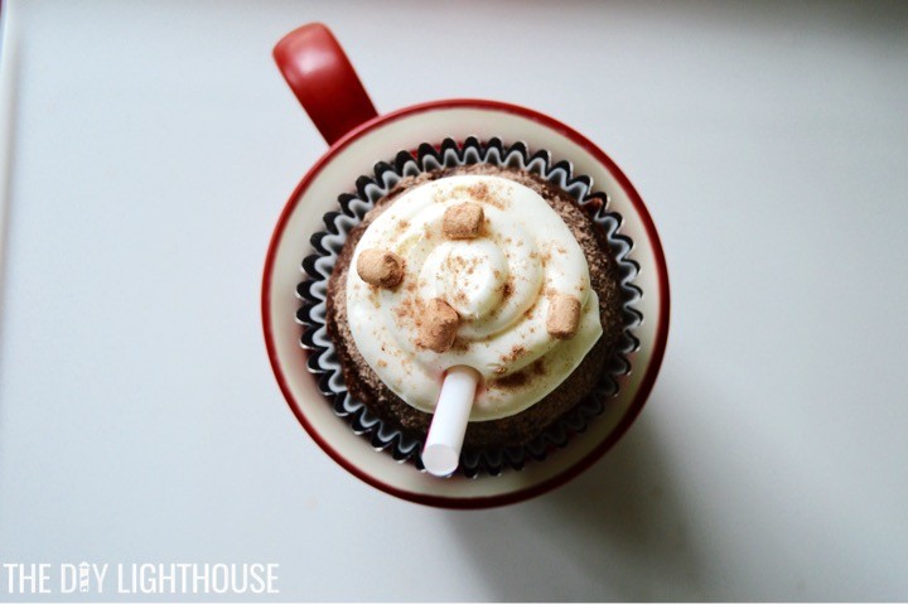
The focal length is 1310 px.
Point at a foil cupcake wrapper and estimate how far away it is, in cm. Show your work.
Position in the image: (357, 213)
Edges: (304, 327), (637, 266)
Apparent size = √((637 - 304)² + (327 - 266)²) = 339 px
Actual size ≈ 7.6 cm
Distance from the camera = focal length · actual size / apparent size = 1310 · 7.6 / 339 = 29.4 cm
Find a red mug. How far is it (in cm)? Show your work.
Position in the image: (360, 156)
Edges: (291, 32), (568, 478)
Apparent size = √((568 - 291)² + (478 - 32)²) = 525 px
Actual size ≈ 11.6 cm
Distance from the camera = focal length · actual size / apparent size = 1310 · 11.6 / 525 = 28.9 cm
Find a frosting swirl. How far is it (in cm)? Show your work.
Position in the image: (476, 291)
Edges: (352, 264), (599, 327)
Apparent size = √((599 - 352)² + (327 - 264)²) = 255 px
Actual size ≈ 5.2 cm
Distance from the camera = focal length · actual size / apparent size = 1310 · 5.2 / 255 = 26.7 cm
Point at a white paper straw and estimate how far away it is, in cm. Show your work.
Position in the image: (450, 421)
Edges: (435, 474), (464, 366)
Apparent size = √((464 - 435)² + (474 - 366)²) = 112 px
Actual size ≈ 2.2 cm
Distance from the camera = focal length · actual size / apparent size = 1310 · 2.2 / 112 = 25.7 cm
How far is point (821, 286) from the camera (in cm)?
33.9
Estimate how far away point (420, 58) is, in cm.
34.2
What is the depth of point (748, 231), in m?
0.339
